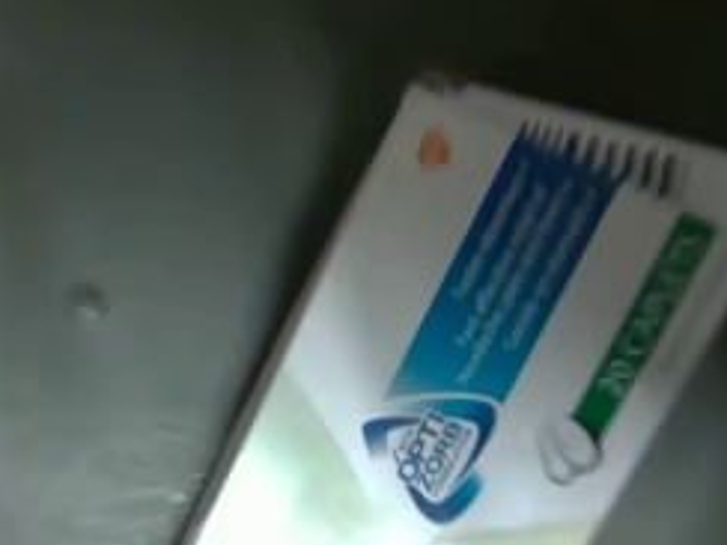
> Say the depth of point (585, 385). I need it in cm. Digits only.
13.2
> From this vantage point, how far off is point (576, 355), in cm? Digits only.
13.1
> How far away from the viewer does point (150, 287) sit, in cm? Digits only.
15.1
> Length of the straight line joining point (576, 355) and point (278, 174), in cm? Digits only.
5.2
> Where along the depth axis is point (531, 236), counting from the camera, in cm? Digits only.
12.9
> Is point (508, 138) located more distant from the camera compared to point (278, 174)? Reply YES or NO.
NO.
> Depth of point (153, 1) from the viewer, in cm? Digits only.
14.6
